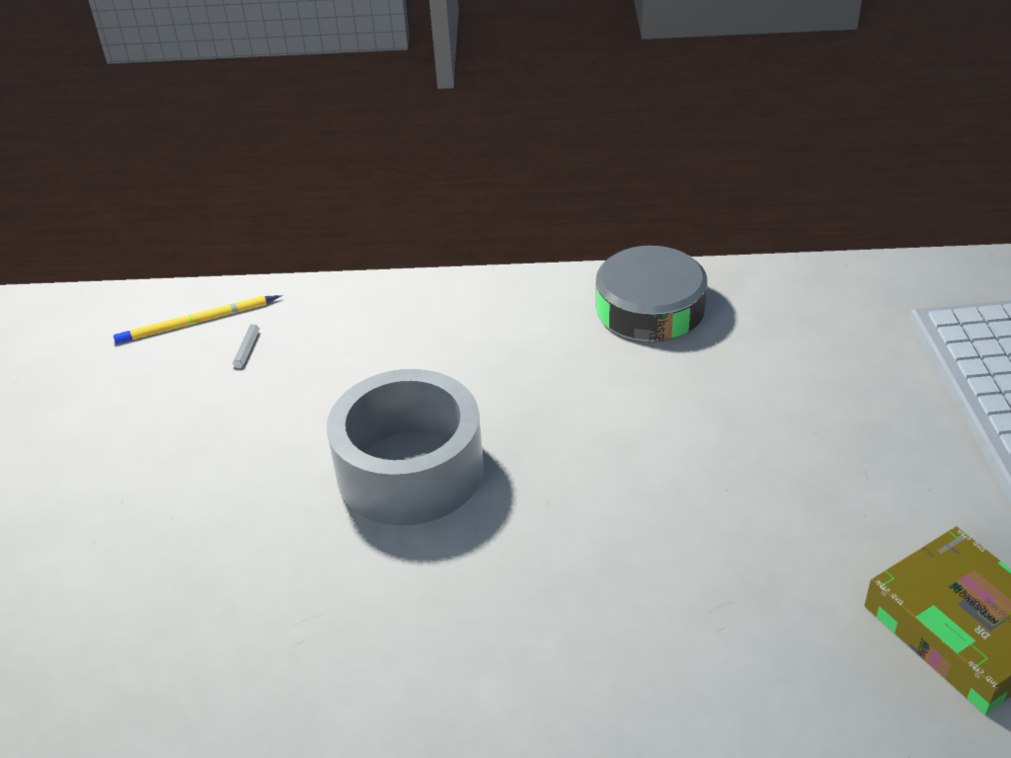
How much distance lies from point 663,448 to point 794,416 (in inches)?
3.86

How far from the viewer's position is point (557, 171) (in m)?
2.506

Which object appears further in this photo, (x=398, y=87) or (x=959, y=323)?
(x=398, y=87)

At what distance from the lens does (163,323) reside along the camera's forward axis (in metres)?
0.933

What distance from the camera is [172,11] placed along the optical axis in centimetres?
289.5

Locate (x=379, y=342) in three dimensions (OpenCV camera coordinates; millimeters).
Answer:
(-97, -28, 914)

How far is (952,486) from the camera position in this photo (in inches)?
30.48

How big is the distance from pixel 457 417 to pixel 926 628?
1.055 ft

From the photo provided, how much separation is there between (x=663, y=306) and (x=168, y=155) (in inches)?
79.21

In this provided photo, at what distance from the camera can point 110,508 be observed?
796 millimetres

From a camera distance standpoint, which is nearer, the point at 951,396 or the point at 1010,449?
the point at 1010,449

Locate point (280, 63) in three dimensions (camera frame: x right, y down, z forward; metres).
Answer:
(-0.559, -0.786, 2.947)

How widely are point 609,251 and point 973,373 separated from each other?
147.6 cm

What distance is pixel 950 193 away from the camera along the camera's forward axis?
2.370 m

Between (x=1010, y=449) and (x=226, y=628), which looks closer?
(x=226, y=628)

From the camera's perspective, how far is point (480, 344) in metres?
0.906

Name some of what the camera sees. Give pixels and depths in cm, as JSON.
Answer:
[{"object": "pen", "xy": [194, 318], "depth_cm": 93.8}]

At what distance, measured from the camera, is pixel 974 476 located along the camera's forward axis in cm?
78.0
